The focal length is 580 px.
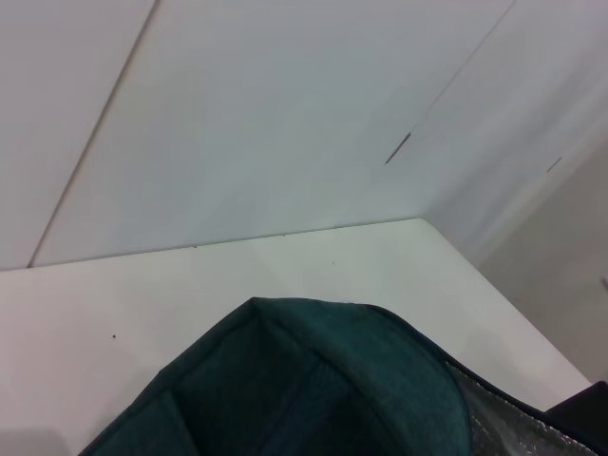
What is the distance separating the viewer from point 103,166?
0.358m

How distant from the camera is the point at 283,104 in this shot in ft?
1.396

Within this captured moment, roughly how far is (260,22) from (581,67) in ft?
2.038

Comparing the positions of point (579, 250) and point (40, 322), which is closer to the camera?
point (40, 322)

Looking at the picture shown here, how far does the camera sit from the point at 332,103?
0.465m

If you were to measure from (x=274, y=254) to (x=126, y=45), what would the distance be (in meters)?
0.319

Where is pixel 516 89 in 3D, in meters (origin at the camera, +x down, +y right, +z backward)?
(-0.171, 0.265, -0.709)

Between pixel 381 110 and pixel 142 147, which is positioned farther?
pixel 381 110

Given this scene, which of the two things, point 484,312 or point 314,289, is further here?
point 484,312

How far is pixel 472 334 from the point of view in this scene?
71.8 cm

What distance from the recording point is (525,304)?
5.209 feet

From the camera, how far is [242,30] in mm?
340

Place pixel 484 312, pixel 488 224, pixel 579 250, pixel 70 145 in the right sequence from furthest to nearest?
1. pixel 579 250
2. pixel 488 224
3. pixel 484 312
4. pixel 70 145

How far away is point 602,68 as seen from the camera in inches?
34.19

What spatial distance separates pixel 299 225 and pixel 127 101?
12.78 inches

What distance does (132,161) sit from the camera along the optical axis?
371 mm

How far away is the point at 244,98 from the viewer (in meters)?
0.391

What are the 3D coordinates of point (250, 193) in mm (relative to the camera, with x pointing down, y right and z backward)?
(-32, -42, -501)

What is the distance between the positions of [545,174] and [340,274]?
30.76 inches

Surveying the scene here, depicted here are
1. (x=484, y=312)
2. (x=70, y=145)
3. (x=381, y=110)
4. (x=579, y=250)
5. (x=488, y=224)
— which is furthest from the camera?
(x=579, y=250)

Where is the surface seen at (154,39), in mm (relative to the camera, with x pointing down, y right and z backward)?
(-100, -75, -305)

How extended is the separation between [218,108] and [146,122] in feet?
0.169

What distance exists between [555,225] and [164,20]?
55.73 inches
